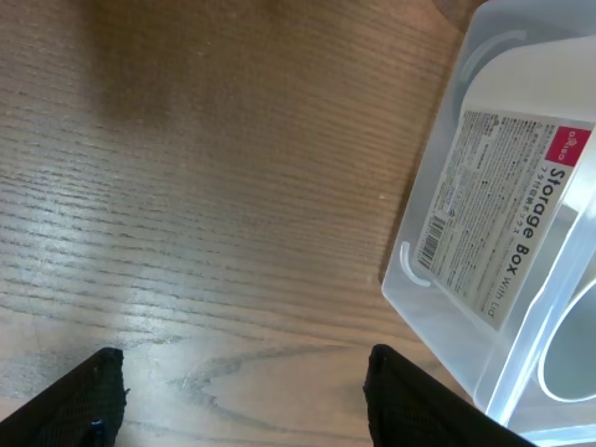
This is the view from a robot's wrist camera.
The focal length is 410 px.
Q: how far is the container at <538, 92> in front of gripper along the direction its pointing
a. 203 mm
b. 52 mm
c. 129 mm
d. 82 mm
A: d
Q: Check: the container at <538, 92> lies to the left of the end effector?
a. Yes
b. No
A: b
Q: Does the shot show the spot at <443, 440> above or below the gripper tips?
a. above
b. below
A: b
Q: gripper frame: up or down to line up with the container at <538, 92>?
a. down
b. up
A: b
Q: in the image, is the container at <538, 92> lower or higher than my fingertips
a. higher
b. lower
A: a
